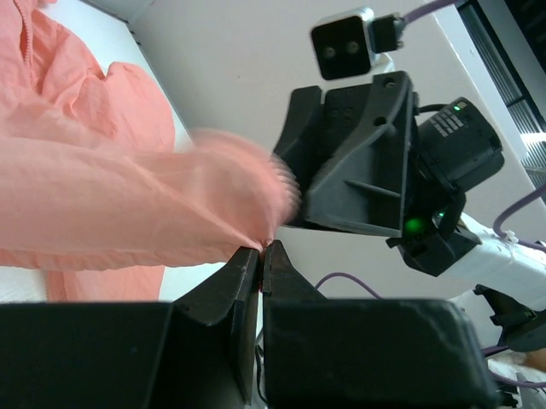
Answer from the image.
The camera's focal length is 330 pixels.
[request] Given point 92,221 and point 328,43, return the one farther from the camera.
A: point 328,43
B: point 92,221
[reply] A: point 328,43
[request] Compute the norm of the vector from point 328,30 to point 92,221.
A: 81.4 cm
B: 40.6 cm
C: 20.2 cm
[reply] C: 20.2 cm
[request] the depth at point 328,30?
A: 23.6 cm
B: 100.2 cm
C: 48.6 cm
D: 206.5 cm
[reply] A: 23.6 cm
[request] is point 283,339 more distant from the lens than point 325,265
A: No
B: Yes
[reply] A: No
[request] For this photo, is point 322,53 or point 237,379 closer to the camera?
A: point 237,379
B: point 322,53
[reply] A: point 237,379
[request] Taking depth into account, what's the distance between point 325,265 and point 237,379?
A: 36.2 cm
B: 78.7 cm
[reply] B: 78.7 cm
